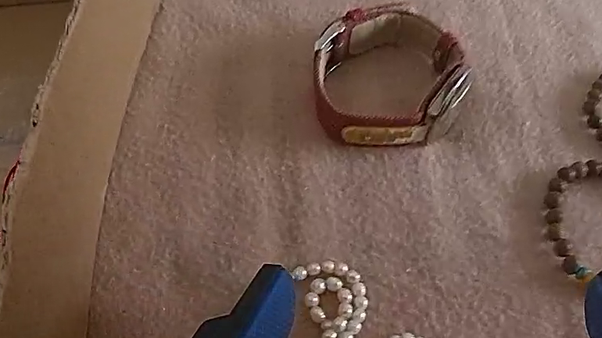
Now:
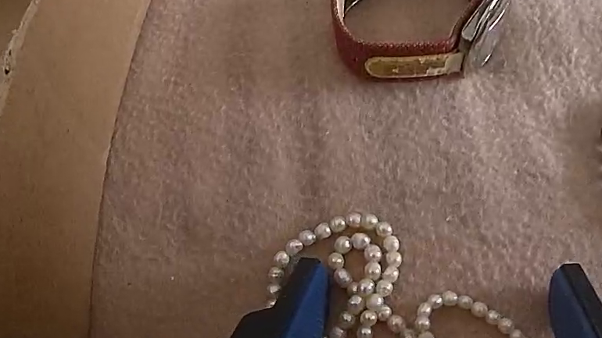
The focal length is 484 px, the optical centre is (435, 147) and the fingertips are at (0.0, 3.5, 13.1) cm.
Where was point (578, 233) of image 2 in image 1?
[519, 287]
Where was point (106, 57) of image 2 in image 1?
[108, 101]
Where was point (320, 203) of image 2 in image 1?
[298, 249]
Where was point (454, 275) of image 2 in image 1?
[411, 318]
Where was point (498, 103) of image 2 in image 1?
[455, 170]
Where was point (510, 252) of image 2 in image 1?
[460, 301]
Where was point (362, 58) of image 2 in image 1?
[339, 125]
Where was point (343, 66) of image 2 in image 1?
[321, 129]
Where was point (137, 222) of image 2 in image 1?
[132, 255]
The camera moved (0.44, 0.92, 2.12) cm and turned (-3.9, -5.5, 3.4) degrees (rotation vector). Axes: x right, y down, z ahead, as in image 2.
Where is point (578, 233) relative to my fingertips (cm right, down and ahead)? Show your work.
Same point in image 1: (519, 287)
Lens distortion: too large to triangulate
Estimated depth ≈ 13.3 cm
Right of the camera ≈ 4.1 cm
Down from the camera ≈ 2.4 cm
Offset = (right, down, depth) − fingertips = (4.1, 2.4, 13.3) − (0.0, 3.5, 13.1) = (4.1, -1.1, 0.2) cm
Between the fingers? maybe
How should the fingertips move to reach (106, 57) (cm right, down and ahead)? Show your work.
Same point in image 1: (108, 101)
Lens distortion: large, but it has little effect on this depth
Without the rotation = (108, 101) rotated by (3.9, 5.5, -3.4) degrees = (167, 88)
Parallax in x = 167 − 106 = 61 px
Pixels from centre = 167 − 435 = -268 px
Depth = (focal length × move right − pixels from centre × move ahead) / parallax = (484 × 0.44 − (-268) × 2.12) / 61 = (212.96 − (-568.16)) / 61 = 781.12 / 61 = 12.8 cm
Right of the camera ≈ -10.6 cm
Down from the camera ≈ -2.9 cm
Offset = (right, down, depth) − fingertips = (-10.6, -2.9, 12.8) − (0.0, 3.5, 13.1) = (-10.6, -6.4, -0.3) cm
Between the fingers? no
